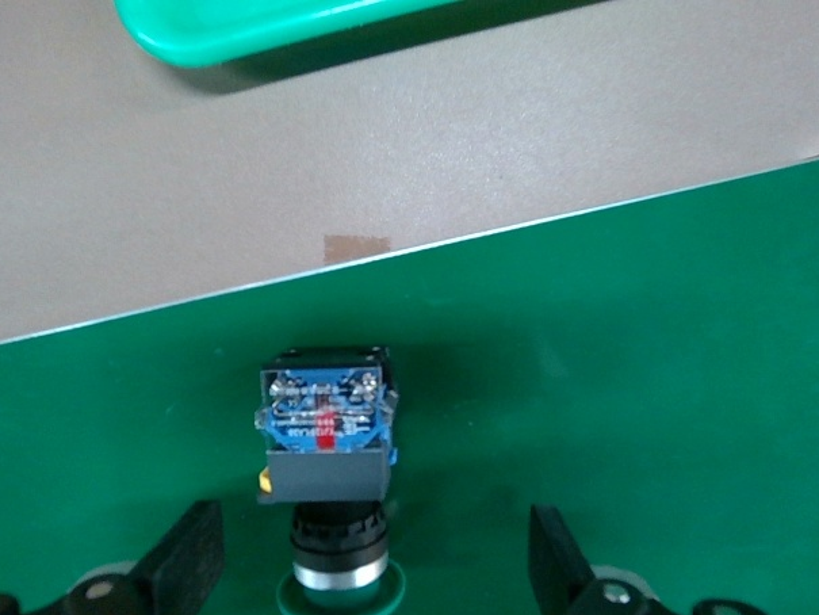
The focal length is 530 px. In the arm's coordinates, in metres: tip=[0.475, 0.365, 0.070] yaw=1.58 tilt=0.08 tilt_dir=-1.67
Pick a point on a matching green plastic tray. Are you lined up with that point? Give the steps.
Matching green plastic tray: at (184, 33)
Spot straight below the gripper: (380, 518)
Gap right in the picture ≈ -0.079 m
Gap up in the picture ≈ 0.170 m
Picture right, in the arm's axes = (cos(yaw), sin(yaw)) = (cos(1.58), sin(1.58)) = (-0.009, 1.000)
Picture up, in the arm's axes = (-sin(yaw), cos(yaw)) = (-1.000, -0.009)
Move = gap right * picture right + gap up * picture up = -0.079 * (-0.009, 1.000) + 0.170 * (-1.000, -0.009) = (-0.169, -0.081) m
Goal = tip + move = (0.475, 0.365) + (-0.169, -0.081) = (0.306, 0.284) m
Length of the move = sqrt((-0.169)^2 + (-0.081)^2) = 0.187 m
Lined up (within 0.02 m)? 0.187 >= 0.02, so no
